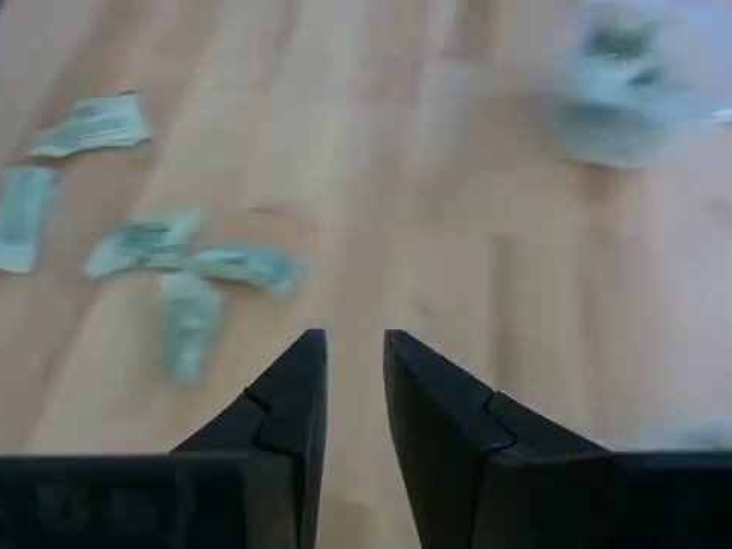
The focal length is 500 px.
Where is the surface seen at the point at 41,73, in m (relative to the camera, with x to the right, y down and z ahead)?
(-0.187, -0.116, 0.268)

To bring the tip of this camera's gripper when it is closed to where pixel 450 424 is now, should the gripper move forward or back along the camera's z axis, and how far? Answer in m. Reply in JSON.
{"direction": "back", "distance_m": 0.040}

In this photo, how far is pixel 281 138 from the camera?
0.27 m

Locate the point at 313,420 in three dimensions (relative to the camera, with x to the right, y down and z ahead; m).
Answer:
(-0.008, 0.021, 0.072)

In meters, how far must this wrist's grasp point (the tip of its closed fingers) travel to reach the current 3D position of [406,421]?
0.02

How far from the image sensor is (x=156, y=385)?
0.20 m

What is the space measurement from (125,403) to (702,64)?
0.40 metres

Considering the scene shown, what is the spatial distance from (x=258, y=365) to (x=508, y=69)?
24.3 centimetres

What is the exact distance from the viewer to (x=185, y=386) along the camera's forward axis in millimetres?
196

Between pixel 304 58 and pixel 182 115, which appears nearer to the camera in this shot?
pixel 182 115

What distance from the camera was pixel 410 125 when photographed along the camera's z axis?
285 mm

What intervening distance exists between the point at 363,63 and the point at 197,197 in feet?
0.46

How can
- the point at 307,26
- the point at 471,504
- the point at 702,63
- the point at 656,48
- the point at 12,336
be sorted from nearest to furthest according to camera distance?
the point at 471,504 → the point at 12,336 → the point at 656,48 → the point at 307,26 → the point at 702,63

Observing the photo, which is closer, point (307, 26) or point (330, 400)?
point (330, 400)

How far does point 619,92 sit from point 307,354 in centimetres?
22.9

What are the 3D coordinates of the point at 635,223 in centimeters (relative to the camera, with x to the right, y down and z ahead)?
(13.9, -2.7, 27.2)

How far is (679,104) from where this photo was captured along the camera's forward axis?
24.3 cm

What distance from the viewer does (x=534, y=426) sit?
0.07 m

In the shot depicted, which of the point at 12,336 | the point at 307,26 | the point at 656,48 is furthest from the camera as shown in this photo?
the point at 307,26

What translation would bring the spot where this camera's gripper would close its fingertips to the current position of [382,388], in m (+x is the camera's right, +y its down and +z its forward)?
(0.006, 0.029, 0.099)

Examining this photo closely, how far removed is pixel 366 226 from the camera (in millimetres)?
247

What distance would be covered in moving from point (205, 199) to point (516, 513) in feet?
0.72

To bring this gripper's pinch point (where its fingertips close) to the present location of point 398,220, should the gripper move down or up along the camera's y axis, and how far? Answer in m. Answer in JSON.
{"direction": "up", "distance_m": 0.045}

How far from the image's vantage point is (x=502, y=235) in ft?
0.84

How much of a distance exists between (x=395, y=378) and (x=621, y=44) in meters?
0.25

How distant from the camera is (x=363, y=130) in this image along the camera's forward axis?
0.28 m
